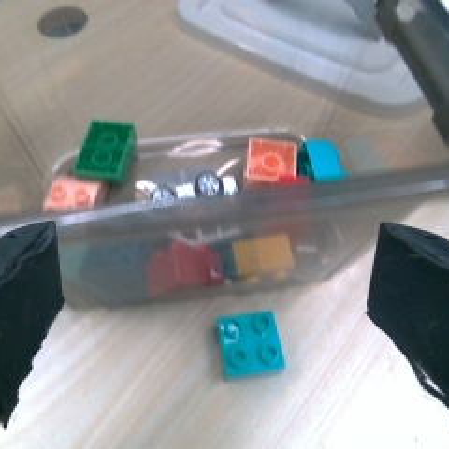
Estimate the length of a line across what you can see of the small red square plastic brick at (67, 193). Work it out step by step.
Physical size ≈ 3.7 cm
Edges: (47, 193), (105, 193)
Size in pixels = 105 − 47 = 58 px
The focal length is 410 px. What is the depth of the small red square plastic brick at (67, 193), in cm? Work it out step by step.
Depth = focal length × physical size / size in pixels = 410 × 3.7 / 58 = 26.2 cm
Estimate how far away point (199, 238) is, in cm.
17.2
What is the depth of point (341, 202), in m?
0.131
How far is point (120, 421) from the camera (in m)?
0.220
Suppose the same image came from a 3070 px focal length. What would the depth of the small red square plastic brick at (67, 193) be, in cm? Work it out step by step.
Depth = focal length × physical size / size in pixels = 3070 × 3.7 / 58 = 195.8 cm
